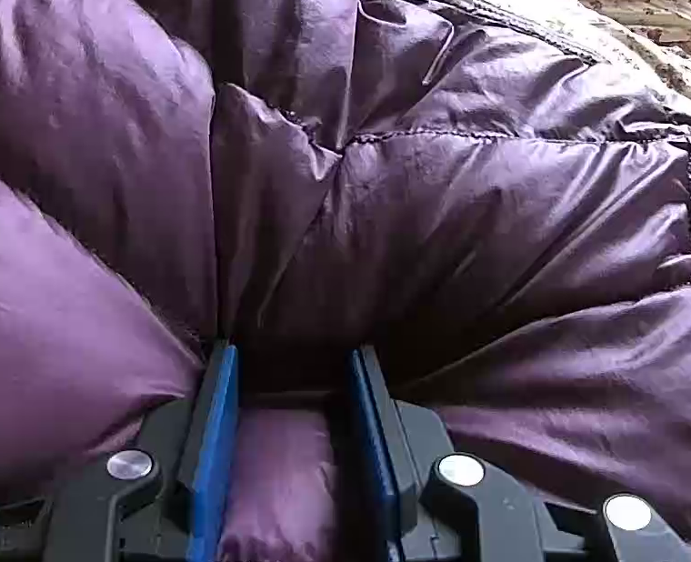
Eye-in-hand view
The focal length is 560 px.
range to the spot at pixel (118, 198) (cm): 10.4
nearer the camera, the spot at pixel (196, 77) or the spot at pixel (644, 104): spot at pixel (196, 77)
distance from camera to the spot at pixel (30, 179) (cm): 9.4
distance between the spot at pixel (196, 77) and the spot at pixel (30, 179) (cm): 4.9
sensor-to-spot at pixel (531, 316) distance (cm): 12.6
